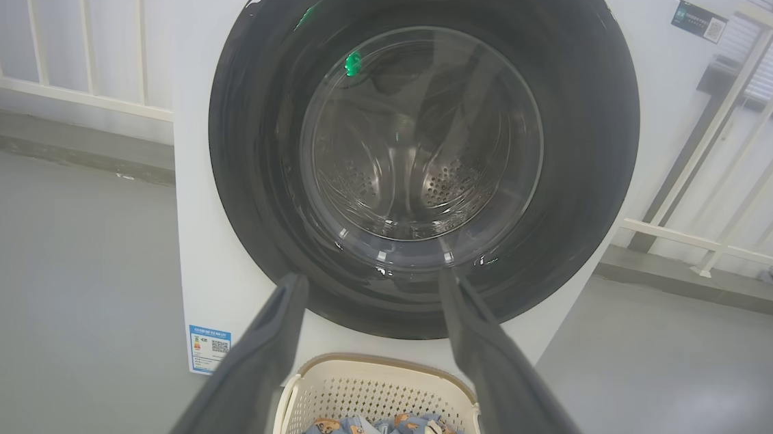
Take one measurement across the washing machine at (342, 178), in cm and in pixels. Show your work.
Real span ≈ 57.7 cm
Endpoints: (176, 178), (646, 178)
Span in the image = 646 - 176 = 470 px
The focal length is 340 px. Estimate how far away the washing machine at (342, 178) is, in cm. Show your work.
Distance from the camera = focal length · real span / span in the image = 340 · 57.7 / 470 = 41.7 cm
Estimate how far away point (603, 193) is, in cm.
37.3
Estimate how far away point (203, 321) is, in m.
0.504
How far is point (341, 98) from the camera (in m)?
0.389
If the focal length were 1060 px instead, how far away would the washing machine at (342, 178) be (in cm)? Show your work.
Distance from the camera = focal length · real span / span in the image = 1060 · 57.7 / 470 = 130.1 cm
